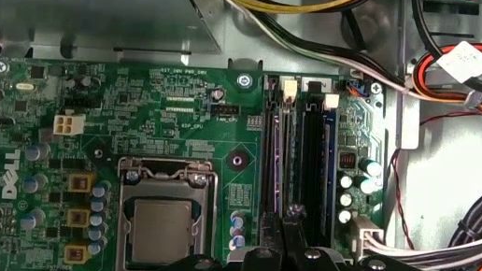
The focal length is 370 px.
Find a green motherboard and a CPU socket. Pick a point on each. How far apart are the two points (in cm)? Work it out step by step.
Green motherboard: pixel (106, 171), depth: about 20.0 cm
CPU socket: pixel (167, 205), depth: about 19.5 cm
Difference in the image plane: about 3.8 cm
Depth difference = 20.0 - 19.5 = 0.5 cm
Straight-line distance = sqrt(difference in the image plane^2 + depth difference^2) = sqrt(3.8^2 + 0.5^2) = 3.8 cm
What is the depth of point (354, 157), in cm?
19.9
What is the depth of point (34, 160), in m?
0.192
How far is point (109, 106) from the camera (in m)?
0.202
